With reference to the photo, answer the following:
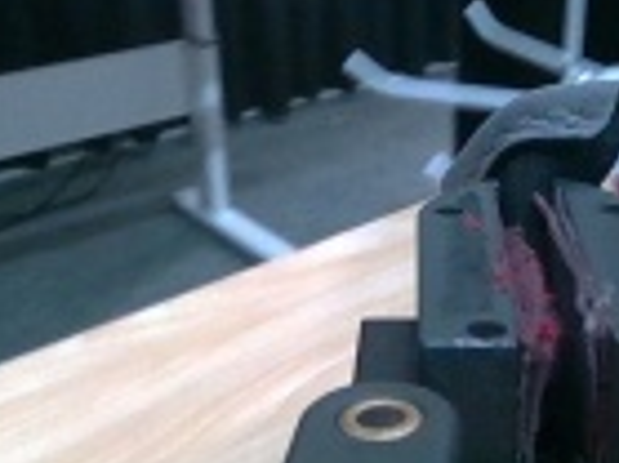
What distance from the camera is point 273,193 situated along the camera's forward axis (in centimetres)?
226.0

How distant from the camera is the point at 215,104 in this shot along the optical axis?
1987 mm

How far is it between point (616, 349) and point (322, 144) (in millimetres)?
2460

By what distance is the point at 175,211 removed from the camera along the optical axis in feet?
7.118

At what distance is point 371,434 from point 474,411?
0.012 meters

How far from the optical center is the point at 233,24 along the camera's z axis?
2.530 metres

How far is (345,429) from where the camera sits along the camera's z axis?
0.073m

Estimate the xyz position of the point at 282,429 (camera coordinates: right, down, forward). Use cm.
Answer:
(-1.1, 9.6, 47.6)

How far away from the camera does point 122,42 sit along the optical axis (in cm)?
229.5

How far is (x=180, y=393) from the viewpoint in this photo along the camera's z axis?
1.661 feet

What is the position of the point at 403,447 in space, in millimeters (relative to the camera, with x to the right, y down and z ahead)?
(7, 16, 70)

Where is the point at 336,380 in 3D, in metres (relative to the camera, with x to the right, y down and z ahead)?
(0.015, 0.078, 0.509)

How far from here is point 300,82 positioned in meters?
2.722

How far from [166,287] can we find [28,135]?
369 mm

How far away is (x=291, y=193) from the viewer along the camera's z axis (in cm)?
225.6
